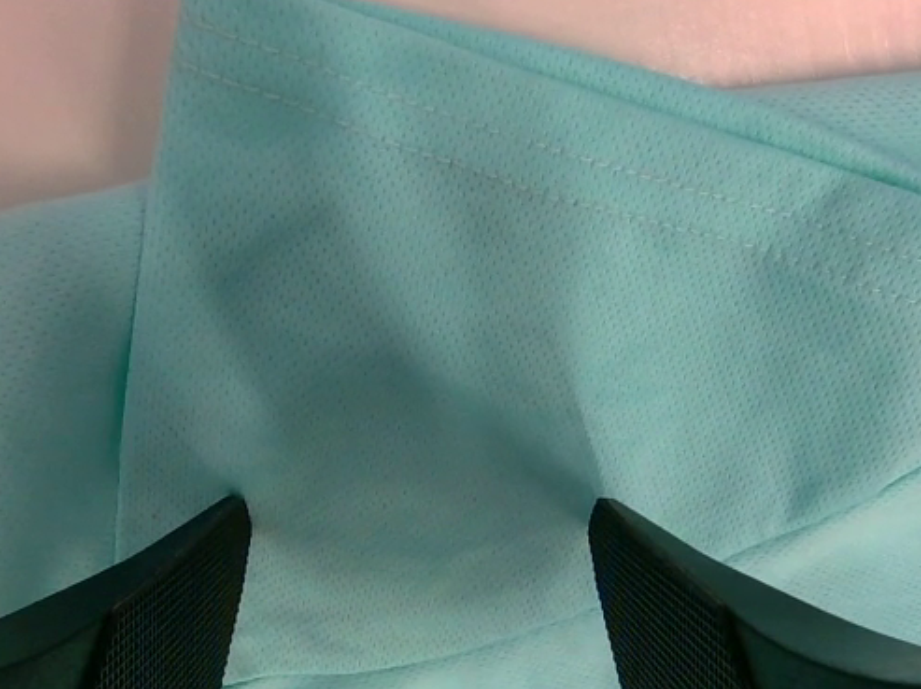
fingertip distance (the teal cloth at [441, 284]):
5 cm
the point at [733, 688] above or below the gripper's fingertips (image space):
below
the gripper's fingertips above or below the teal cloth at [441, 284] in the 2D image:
below
